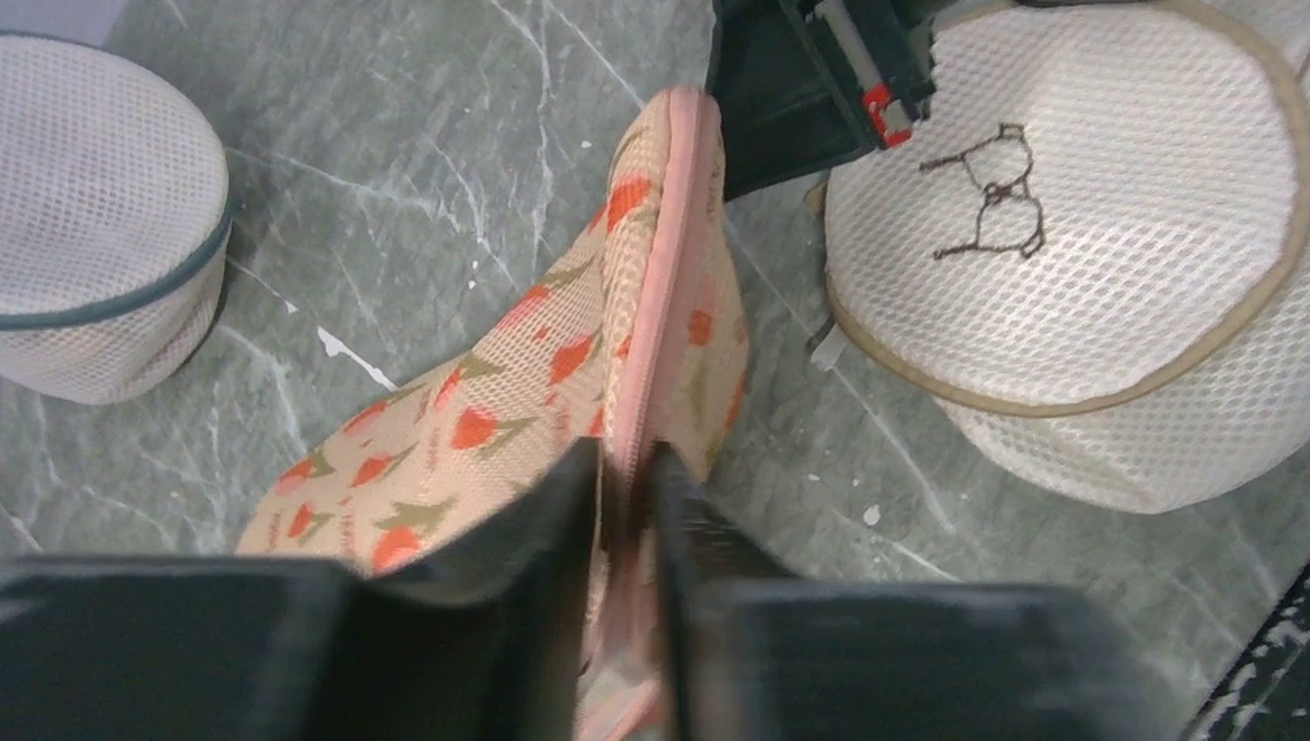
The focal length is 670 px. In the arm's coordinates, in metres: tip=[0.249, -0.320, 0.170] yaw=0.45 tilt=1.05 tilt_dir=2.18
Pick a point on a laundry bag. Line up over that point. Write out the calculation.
Laundry bag: pixel (116, 215)
Spot straight below the gripper: (737, 462)
Error right in the picture ≈ -0.298 m
Error up in the picture ≈ 0.118 m
Picture right, in the arm's axes = (cos(yaw), sin(yaw)) = (cos(0.45), sin(0.45)) = (0.900, 0.435)
Picture up, in the arm's axes = (-sin(yaw), cos(yaw)) = (-0.435, 0.900)
Move = error right · picture right + error up · picture up = -0.298 · (0.900, 0.435) + 0.118 · (-0.435, 0.900) = (-0.320, -0.023) m
Goal = tip + move = (0.249, -0.320) + (-0.320, -0.023) = (-0.071, -0.343) m
Distance to move = √((-0.320)² + (-0.023)²) = 0.321 m
Lined up before moving (within 0.02 m)? 0.321 ≥ 0.02, so no
